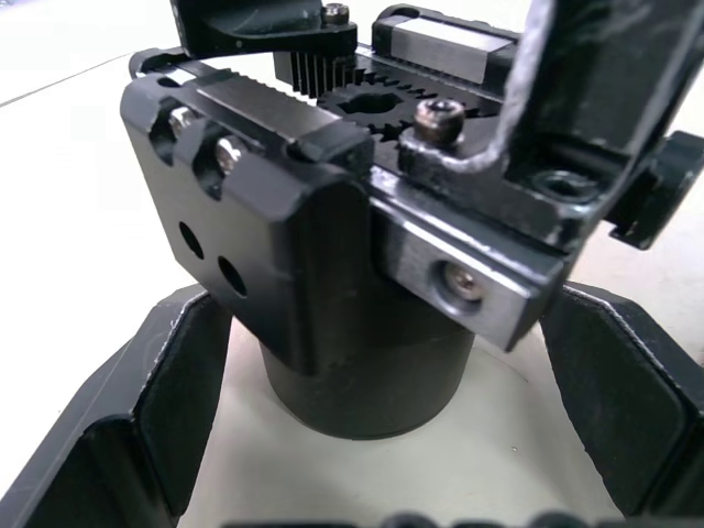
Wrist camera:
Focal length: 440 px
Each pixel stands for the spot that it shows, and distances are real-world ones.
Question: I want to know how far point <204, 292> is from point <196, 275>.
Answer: 1.7 centimetres

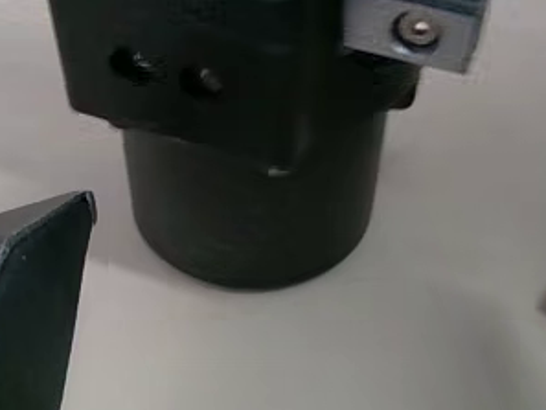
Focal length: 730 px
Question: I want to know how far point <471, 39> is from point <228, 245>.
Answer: 5.6 centimetres

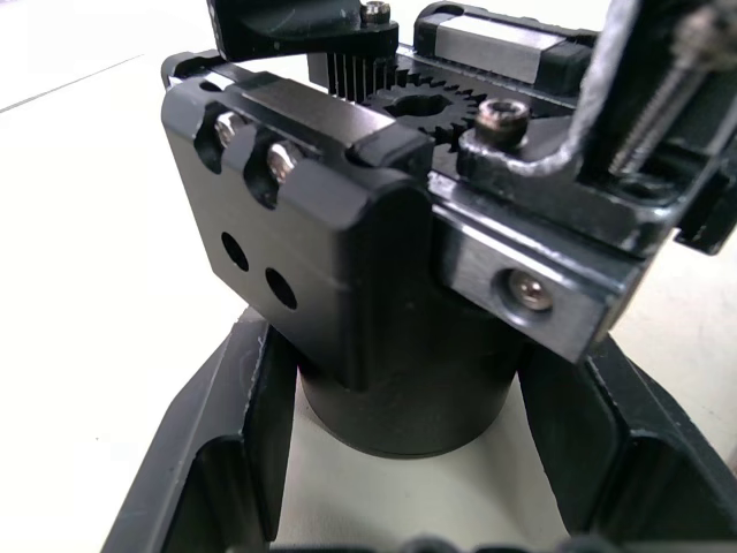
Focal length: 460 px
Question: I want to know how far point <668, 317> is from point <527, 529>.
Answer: 6.8 centimetres

